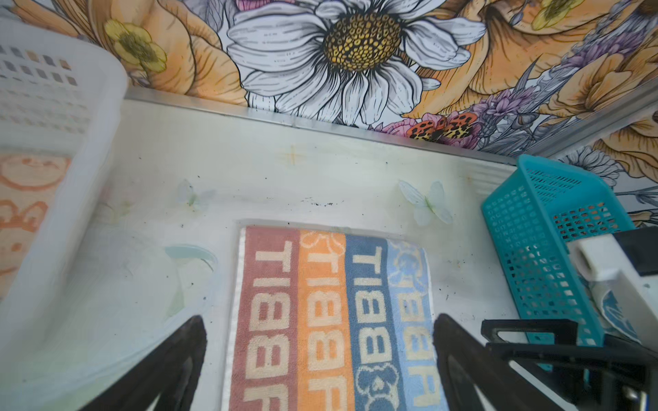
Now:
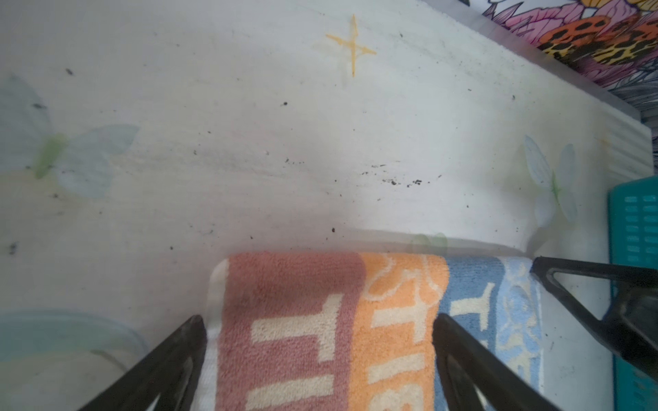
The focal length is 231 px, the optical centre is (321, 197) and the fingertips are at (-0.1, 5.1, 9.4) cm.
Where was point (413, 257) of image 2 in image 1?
[325, 231]
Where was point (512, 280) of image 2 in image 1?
[400, 249]
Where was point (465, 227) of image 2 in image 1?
[363, 224]
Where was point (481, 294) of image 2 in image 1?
[374, 254]
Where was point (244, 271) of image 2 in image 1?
[252, 231]
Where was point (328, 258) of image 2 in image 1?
[284, 229]
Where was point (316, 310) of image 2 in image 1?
[281, 249]
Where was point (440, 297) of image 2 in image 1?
[344, 250]
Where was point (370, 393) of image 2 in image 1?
[309, 290]
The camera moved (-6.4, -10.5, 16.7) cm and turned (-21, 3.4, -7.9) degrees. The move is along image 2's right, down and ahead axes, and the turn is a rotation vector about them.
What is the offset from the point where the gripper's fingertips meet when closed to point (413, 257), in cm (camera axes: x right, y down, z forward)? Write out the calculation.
Same point in image 1: (325, 231)
Lens distortion: small
Corrected for the turn = (325, 231) rotated by (21, -3.4, 7.9) degrees = (312, 145)
Shift in y = 145 - 257 = -112 px
Pixels from centre = 145 - 197 = -52 px
Depth = (focal length * move down - pixels from centre * move ahead) / shift = (231 * (-10.5) - (-52) * 16.7) / (-112) = (-2425.5 - (-868.4)) / (-112) = -1557.1 / (-112) = 13.9 cm
Right of the camera ~ 5.6 cm
Down from the camera ~ 3.4 cm
From the fingertips = (right, down, depth) - fingertips = (5.6, 3.4, 13.9) - (-0.1, 5.1, 9.4) = (5.7, -1.7, 4.5) cm
Between the fingers? no
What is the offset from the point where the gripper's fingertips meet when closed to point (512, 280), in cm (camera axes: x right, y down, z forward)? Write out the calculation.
Same point in image 1: (400, 249)
Lens distortion: small
Corrected for the turn = (400, 249) rotated by (21, -3.4, 7.9) degrees = (382, 172)
Shift in x = 382 - 512 = -130 px
Pixels from centre = 382 - 321 = 61 px
Depth = (focal length * move right - pixels from centre * move ahead) / shift = (231 * (-6.4) - 61 * 16.7) / (-130) = (-1478.4 - 1018.7) / (-130) = -2497.1 / (-130) = 19.2 cm
Right of the camera ~ 16.0 cm
Down from the camera ~ 6.5 cm
From the fingertips = (right, down, depth) - fingertips = (16.0, 6.5, 19.2) - (-0.1, 5.1, 9.4) = (16.1, 1.4, 9.8) cm
Between the fingers? no
